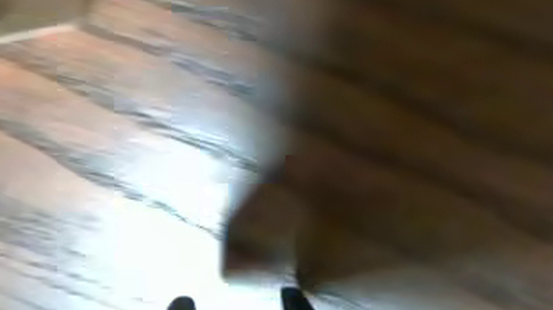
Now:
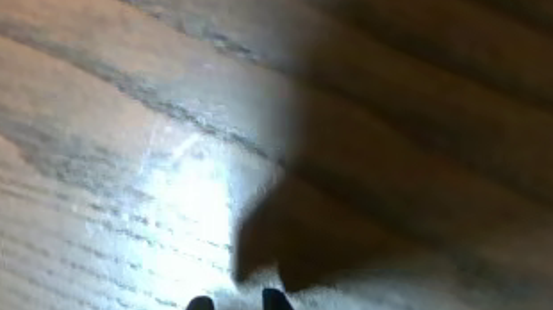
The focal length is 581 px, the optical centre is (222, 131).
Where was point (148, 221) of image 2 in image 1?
[83, 278]
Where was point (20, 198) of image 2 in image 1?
out of view
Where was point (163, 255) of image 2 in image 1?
out of view
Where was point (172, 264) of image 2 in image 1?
out of view
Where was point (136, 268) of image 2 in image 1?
out of view
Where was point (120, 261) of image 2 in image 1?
out of view
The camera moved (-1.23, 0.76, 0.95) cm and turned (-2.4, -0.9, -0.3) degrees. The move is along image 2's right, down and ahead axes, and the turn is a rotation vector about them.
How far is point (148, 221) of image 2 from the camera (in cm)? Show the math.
Match in image 1: (83, 278)
Lens distortion: small
Without the rotation = (83, 278) rotated by (2.4, 0.9, 0.3) degrees = (93, 251)
Disparity in x = 93 - 148 = -55 px
Pixels from centre = 93 - 222 = -129 px
Depth = (focal length * move right - pixels from centre * move ahead) / disparity = (581 * (-1.23) - (-129) * 0.95) / (-55) = (-714.63 - (-122.55)) / (-55) = -592.08 / (-55) = 10.8 cm
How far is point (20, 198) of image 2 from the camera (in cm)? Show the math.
Match in image 1: out of view, so can't triangulate
Estimated depth ≈ 11.3 cm
